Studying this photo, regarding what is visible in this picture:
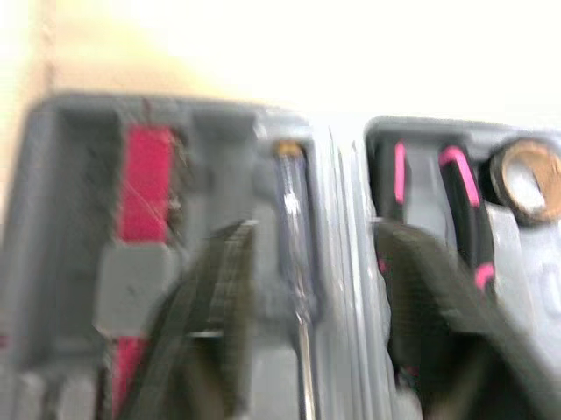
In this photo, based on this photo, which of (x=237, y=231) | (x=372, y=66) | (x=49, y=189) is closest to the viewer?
(x=237, y=231)

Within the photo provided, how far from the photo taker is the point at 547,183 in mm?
165

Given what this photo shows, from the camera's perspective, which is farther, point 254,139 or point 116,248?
point 254,139

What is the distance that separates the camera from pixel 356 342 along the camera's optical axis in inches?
4.89

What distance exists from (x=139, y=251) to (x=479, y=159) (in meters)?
0.157

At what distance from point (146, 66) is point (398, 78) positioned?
0.413 feet

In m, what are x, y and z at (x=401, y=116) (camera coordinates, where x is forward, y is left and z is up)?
(0.158, -0.056, 0.044)

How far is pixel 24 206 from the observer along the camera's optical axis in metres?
0.116

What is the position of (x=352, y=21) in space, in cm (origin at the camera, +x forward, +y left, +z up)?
(18.5, -3.9, 10.3)

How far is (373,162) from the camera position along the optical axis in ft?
0.496

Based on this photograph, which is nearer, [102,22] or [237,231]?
[237,231]

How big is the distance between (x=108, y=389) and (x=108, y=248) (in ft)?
0.152

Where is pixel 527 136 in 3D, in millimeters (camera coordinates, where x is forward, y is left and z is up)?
(167, -121, 37)

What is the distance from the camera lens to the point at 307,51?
174 mm

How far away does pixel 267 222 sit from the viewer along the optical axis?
5.34 inches

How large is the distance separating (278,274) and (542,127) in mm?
167

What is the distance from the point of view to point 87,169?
132mm

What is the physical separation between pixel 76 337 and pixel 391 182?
133 mm

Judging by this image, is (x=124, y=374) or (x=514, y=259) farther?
(x=514, y=259)

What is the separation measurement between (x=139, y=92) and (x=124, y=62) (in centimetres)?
1.7

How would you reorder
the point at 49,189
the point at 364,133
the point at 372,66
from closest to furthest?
1. the point at 49,189
2. the point at 364,133
3. the point at 372,66

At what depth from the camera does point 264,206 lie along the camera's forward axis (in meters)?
0.138

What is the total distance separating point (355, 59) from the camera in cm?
17.8
